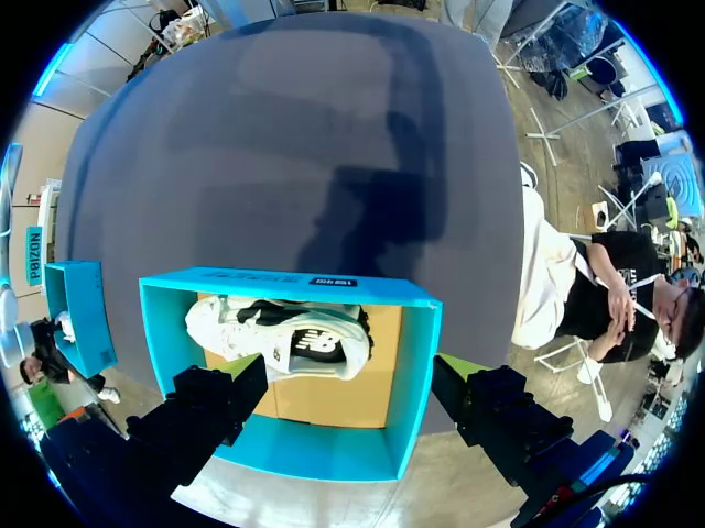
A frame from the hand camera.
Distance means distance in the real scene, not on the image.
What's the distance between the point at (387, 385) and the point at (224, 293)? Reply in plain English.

The distance is about 304 millimetres.

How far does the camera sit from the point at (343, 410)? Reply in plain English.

About 371 millimetres from the camera.

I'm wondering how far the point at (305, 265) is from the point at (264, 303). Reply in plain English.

Approximately 85 millimetres.

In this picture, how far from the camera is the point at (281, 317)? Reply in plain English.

The point at (281, 317) sits about 281 millimetres away.

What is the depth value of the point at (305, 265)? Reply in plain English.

About 352 millimetres.

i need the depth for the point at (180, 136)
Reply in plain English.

The depth is 327 millimetres.

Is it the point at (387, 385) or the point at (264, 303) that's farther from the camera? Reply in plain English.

the point at (387, 385)

